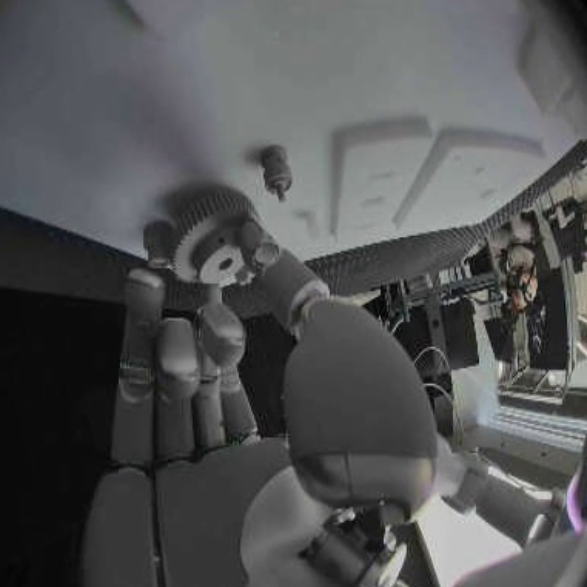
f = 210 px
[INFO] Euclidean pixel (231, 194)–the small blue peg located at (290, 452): Small blue peg not visible
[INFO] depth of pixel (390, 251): 12.1 inches
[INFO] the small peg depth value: 3.6 inches
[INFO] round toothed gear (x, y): (219, 247)
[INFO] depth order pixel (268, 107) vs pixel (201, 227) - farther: Pixel (201, 227)
